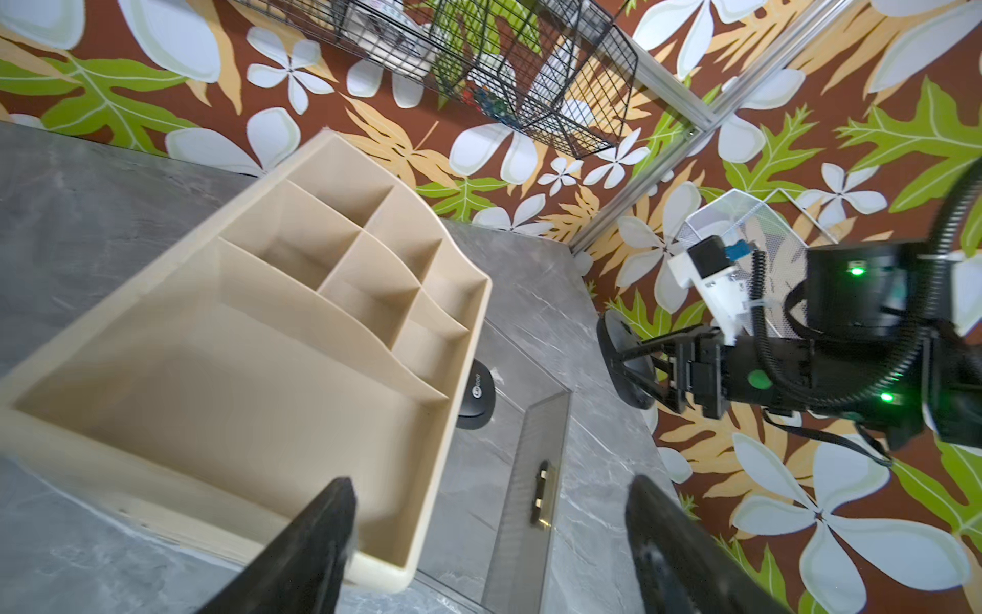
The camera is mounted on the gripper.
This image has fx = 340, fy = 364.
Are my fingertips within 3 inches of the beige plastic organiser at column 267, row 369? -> nope
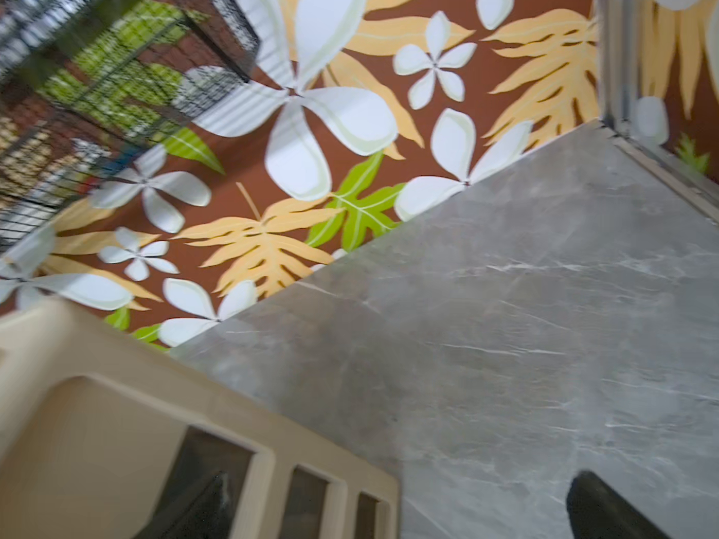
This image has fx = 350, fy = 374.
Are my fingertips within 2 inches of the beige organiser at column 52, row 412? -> nope
